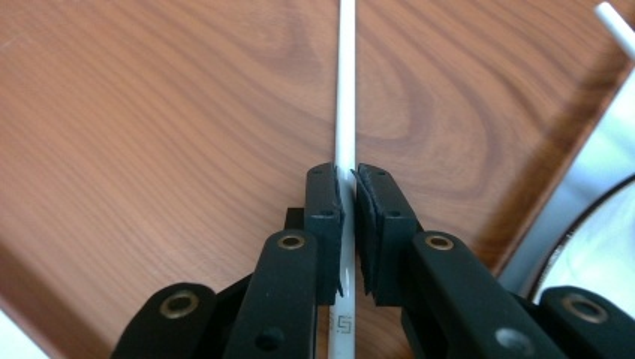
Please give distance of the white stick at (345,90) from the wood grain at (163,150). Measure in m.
0.069 meters.
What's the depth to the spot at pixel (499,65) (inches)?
5.0 inches.
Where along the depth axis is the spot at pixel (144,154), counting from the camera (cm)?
11.5 centimeters.
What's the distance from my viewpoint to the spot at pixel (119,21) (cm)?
12.5 centimeters.
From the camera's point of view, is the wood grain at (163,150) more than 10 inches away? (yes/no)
No.
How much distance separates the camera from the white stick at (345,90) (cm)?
12.0 centimeters.
